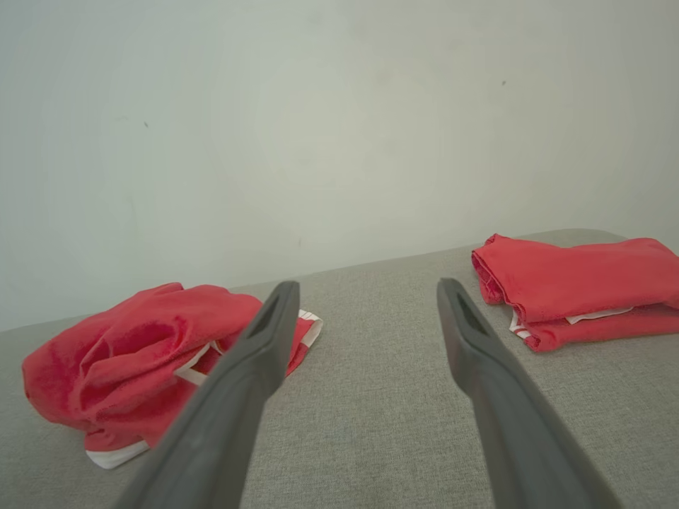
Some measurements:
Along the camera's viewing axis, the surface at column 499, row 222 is 598 mm out.
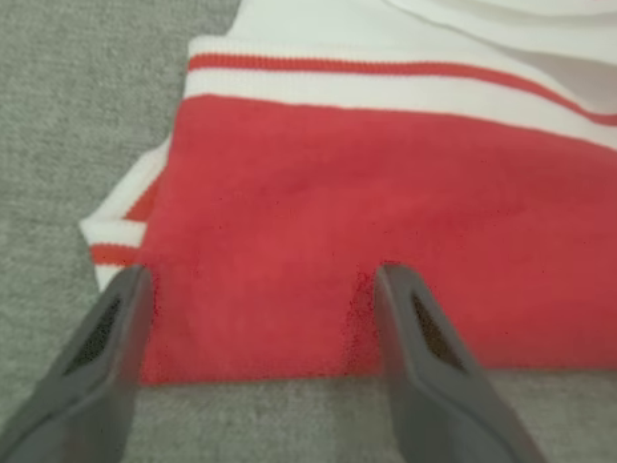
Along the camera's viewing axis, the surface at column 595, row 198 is 137 mm out.
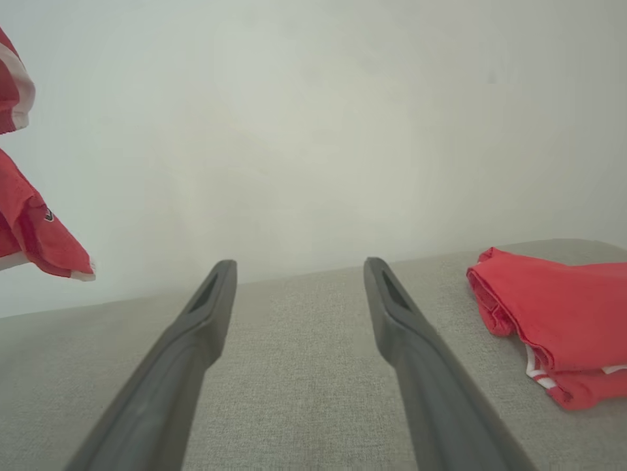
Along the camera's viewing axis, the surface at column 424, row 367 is 71 mm out.
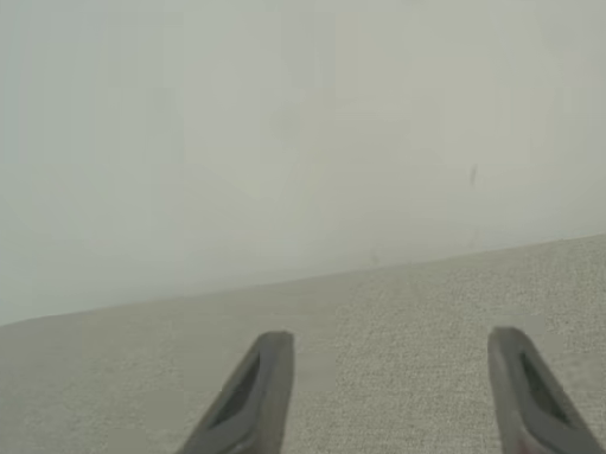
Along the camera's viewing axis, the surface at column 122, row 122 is 634 mm out.
